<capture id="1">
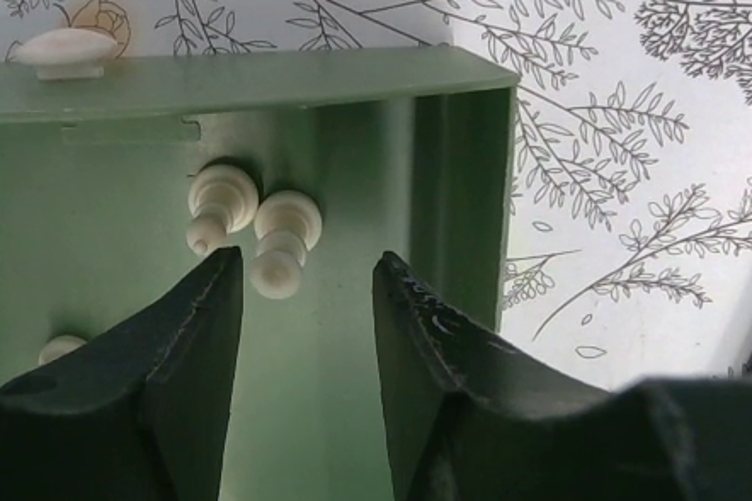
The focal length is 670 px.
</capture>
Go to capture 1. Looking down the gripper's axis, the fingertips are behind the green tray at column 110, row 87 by 1.9 centimeters.
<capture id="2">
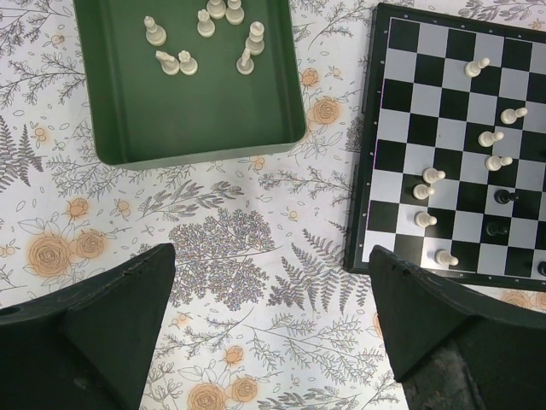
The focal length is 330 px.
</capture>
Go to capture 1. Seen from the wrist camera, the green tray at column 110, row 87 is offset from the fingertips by 4.0 centimeters to the left.
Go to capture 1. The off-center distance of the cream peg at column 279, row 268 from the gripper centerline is 0.6 centimeters to the left.
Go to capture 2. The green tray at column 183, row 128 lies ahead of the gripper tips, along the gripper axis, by 20.0 centimeters.
